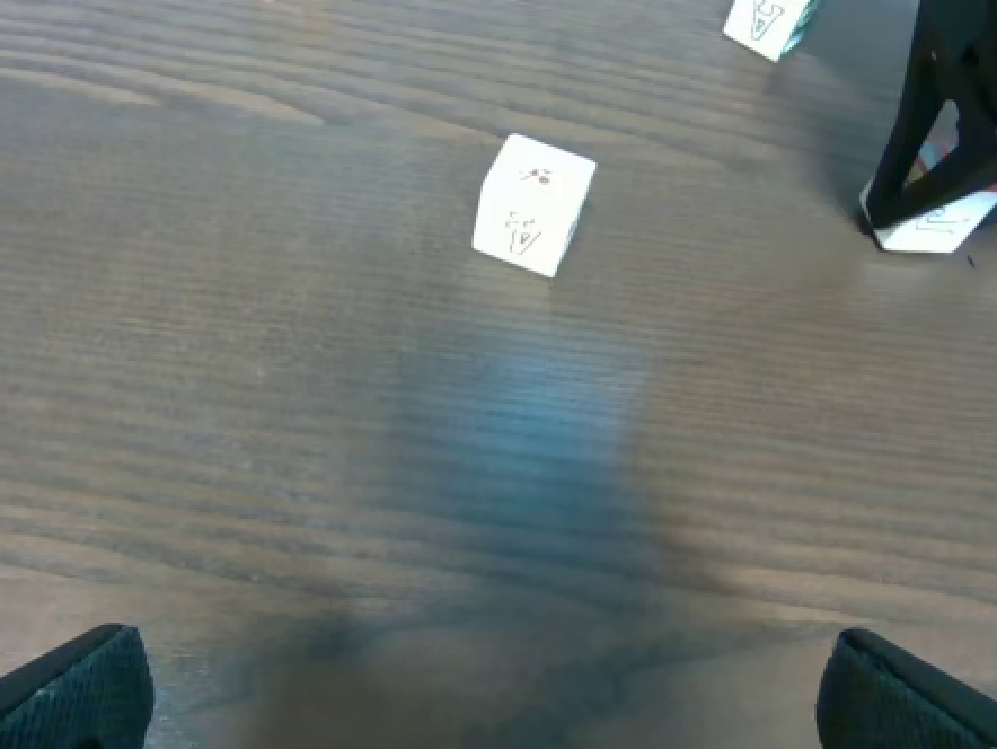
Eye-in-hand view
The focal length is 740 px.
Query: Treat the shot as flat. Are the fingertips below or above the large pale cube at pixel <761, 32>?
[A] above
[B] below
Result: B
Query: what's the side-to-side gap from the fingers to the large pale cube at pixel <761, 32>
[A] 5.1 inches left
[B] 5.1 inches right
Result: B
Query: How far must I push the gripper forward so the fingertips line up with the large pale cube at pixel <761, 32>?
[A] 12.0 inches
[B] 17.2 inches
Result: A
